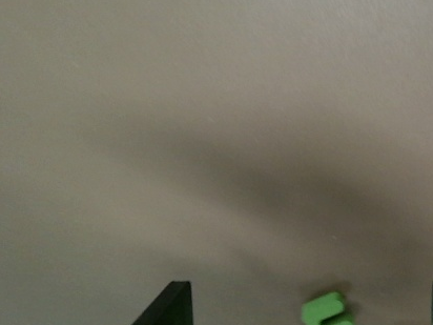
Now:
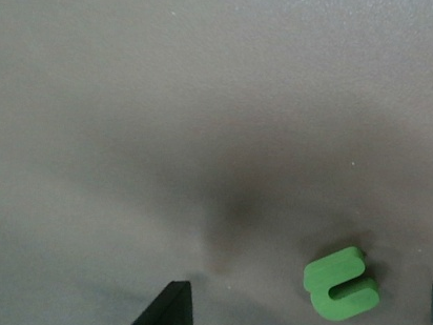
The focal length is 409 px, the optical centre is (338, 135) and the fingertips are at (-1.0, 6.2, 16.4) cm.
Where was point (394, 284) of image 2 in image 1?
[365, 318]
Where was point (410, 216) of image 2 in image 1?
[374, 271]
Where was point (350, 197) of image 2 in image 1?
[333, 259]
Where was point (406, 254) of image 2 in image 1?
[372, 297]
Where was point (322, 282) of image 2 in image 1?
[315, 316]
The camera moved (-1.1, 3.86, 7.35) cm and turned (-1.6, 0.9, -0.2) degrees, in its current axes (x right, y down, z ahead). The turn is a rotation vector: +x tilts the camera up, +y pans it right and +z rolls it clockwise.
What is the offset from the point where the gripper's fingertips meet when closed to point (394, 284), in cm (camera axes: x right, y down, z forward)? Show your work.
Same point in image 1: (365, 318)
Lens distortion: small
Corrected for the turn = (365, 318) rotated by (1.6, -0.9, 0.2) degrees = (358, 304)
Disparity in x = 358 − 394 = -36 px
Pixels from centre = 358 − 338 = 20 px
Depth = (focal length × move right − pixels from centre × move ahead) ÷ disparity = (409 × (-1.1) − 20 × 7.35) ÷ (-36) = (-449.9 − 147) ÷ (-36) = -596.9 ÷ (-36) = 16.6 cm
Right of the camera = (x − centre x) × depth ÷ focal length = (394 − 338) × 16.6 ÷ 409 = 2.3 cm
Down from the camera = (y − centre y) × depth ÷ focal length = (284 − 135) × 16.6 ÷ 409 = 6.0 cm
From the fingertips = (right, down, depth) − fingertips = (2.3, 6.0, 16.6) − (-1.0, 6.2, 16.4) = (3.3, -0.2, 0.2) cm
Between the fingers? maybe
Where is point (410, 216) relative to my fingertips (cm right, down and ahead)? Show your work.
Same point in image 1: (374, 271)
Lens distortion: small
Corrected for the turn = (374, 271) rotated by (1.6, -0.9, 0.2) degrees = (367, 258)
Disparity in x = 367 − 410 = -43 px
Pixels from centre = 367 − 338 = 29 px
Depth = (focal length × move right − pixels from centre × move ahead) ÷ disparity = (409 × (-1.1) − 29 × 7.35) ÷ (-43) = (-449.9 − 213.15) ÷ (-43) = -663.05 ÷ (-43) = 15.4 cm
Right of the camera = (x − centre x) × depth ÷ focal length = (410 − 338) × 15.4 ÷ 409 = 2.7 cm
Down from the camera = (y − centre y) × depth ÷ focal length = (216 − 135) × 15.4 ÷ 409 = 3.0 cm
From the fingertips = (right, down, depth) − fingertips = (2.7, 3.0, 15.4) − (-1.0, 6.2, 16.4) = (3.7, -3.2, -1.0) cm
Between the fingers? no
